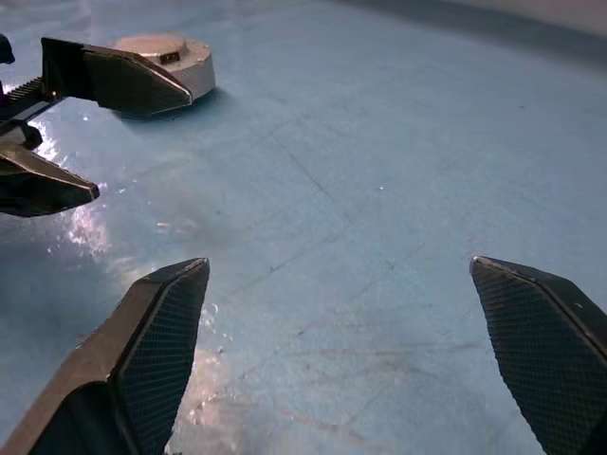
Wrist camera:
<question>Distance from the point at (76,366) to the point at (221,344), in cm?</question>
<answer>10 centimeters</answer>
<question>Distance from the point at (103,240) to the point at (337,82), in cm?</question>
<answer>27 centimeters</answer>
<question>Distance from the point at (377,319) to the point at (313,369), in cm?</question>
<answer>4 centimeters</answer>
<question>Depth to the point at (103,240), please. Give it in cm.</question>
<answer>21 centimeters</answer>
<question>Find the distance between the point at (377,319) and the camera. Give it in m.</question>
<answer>0.17 meters</answer>
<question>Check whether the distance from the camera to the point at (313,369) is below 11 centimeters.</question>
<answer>No</answer>
